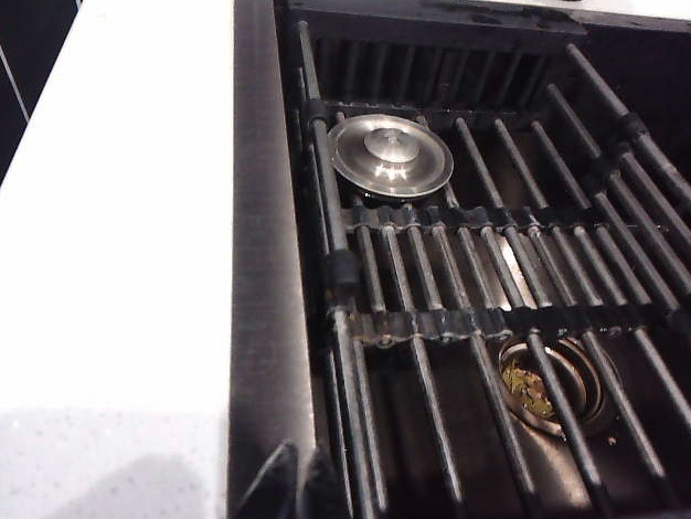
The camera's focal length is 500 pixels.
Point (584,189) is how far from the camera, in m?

0.335 meters, roughly.

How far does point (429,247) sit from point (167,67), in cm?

Approximately 17.5 centimeters.

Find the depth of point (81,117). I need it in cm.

It's roughly 22.7 centimeters from the lens.

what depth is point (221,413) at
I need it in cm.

14.4 centimeters, roughly.

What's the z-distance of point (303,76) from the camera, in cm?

The camera is 29.9 centimeters from point (303,76).

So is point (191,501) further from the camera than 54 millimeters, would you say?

yes

